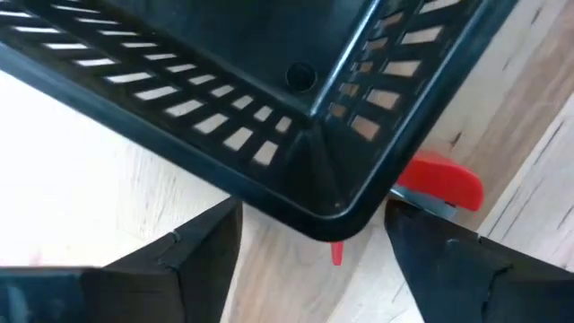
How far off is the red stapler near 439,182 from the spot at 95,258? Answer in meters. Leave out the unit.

0.139

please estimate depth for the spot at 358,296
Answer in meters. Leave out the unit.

0.113

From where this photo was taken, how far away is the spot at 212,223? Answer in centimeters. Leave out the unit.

8.1

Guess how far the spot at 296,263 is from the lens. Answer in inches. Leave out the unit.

4.4

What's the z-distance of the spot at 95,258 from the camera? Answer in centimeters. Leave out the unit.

12.1

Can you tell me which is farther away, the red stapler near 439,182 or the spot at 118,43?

red stapler near 439,182

